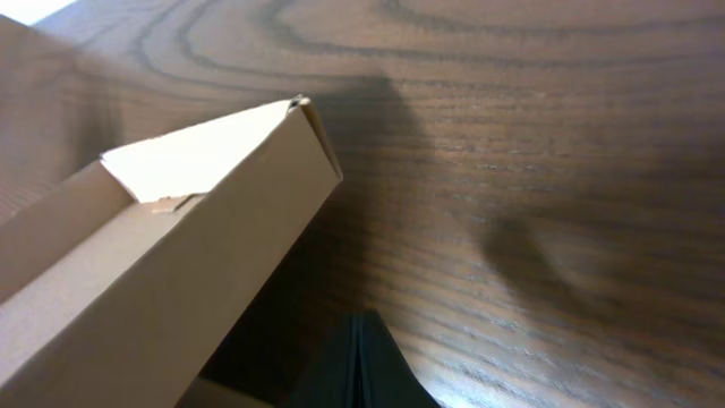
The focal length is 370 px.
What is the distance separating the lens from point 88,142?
1.273 feet

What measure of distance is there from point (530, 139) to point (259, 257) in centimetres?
10.4

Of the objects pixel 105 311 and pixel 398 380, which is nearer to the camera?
pixel 398 380

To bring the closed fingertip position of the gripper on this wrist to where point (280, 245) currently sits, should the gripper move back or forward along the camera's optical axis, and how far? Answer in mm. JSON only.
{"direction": "forward", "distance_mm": 37}

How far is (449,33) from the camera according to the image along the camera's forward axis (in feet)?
0.52

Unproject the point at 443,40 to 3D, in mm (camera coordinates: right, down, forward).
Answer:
(37, -71, 160)

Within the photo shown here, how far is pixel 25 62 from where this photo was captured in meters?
0.62

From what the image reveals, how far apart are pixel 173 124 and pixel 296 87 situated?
0.13 meters

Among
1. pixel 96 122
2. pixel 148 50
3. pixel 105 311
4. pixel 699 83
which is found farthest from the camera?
pixel 96 122

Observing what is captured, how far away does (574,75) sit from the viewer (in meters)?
0.13

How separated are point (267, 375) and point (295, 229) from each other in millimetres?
92

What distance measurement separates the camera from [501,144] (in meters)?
0.14

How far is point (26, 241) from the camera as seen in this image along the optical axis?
21.9 centimetres

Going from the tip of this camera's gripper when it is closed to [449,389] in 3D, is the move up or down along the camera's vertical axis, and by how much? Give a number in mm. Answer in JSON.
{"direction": "down", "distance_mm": 33}

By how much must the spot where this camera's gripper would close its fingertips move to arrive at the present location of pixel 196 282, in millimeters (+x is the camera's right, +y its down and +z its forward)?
(-46, -12, 10)

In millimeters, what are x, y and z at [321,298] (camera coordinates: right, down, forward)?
(-18, 45, 173)

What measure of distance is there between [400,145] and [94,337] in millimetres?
125

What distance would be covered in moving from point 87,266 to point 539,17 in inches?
9.74

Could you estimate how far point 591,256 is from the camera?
115mm

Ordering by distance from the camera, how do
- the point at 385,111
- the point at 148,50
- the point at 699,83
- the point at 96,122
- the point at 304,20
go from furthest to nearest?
the point at 96,122
the point at 148,50
the point at 304,20
the point at 385,111
the point at 699,83

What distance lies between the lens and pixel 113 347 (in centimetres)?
8.7

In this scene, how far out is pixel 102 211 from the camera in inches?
9.87

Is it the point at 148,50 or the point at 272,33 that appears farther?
the point at 148,50

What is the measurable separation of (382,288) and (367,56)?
0.372 feet

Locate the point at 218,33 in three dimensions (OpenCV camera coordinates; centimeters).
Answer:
(-10.5, -12.6, 27.2)

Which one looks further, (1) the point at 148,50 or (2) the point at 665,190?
(1) the point at 148,50

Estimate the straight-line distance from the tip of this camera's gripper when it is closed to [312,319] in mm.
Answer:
85
